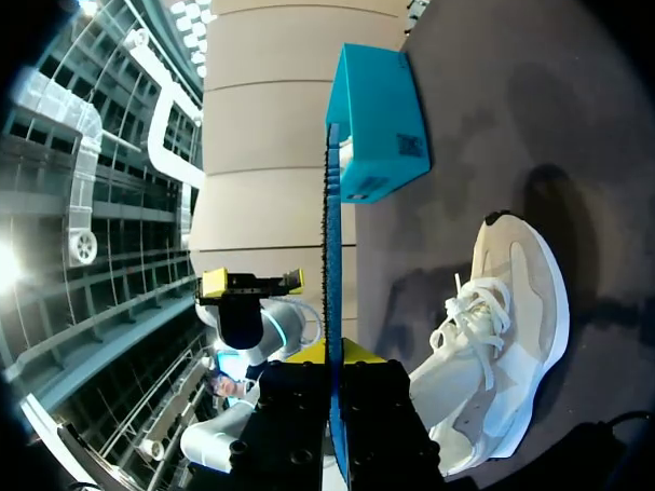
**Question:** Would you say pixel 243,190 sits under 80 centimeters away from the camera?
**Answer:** No

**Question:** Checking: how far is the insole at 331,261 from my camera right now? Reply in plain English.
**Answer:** 9.6 centimeters.

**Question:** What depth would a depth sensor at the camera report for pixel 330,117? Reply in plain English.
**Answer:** Looks like 65.9 centimeters.

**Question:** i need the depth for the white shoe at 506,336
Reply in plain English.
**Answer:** Approximately 12.8 centimeters.

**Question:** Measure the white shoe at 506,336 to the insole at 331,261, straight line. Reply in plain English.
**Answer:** Somewhere around 15.7 centimeters.

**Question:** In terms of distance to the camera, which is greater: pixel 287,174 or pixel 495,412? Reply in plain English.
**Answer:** The farther one is pixel 287,174.

